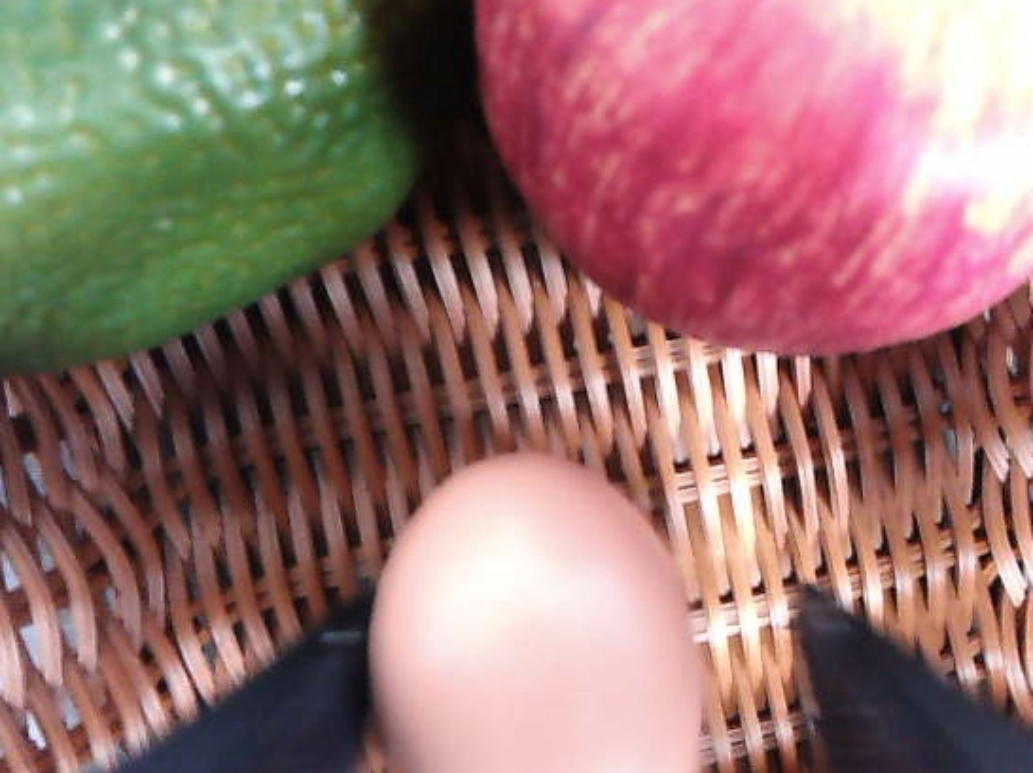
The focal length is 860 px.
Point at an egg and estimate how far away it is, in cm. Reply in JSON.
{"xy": [534, 664], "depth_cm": 9.5}
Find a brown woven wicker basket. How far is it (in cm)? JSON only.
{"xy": [178, 499], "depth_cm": 13.2}
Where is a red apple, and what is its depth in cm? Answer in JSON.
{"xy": [795, 150], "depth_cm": 6.0}
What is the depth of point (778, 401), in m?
0.13
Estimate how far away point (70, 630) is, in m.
0.12
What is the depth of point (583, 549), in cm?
9.9
